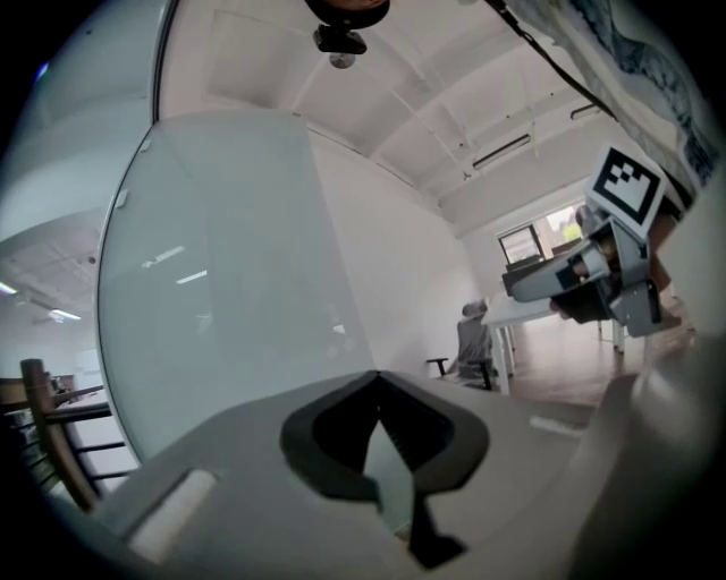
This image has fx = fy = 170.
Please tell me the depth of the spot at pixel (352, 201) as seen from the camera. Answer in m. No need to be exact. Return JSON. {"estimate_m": 1.5}
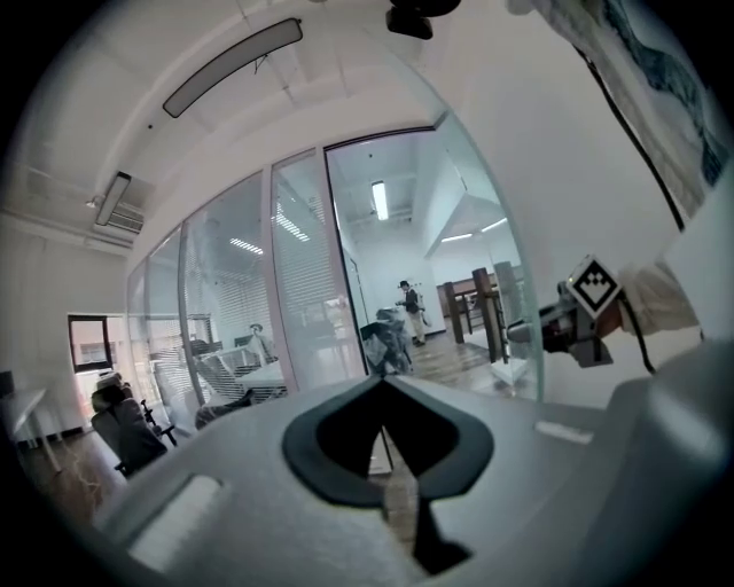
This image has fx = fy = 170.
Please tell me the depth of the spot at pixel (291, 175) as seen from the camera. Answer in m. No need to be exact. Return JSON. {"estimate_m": 1.0}
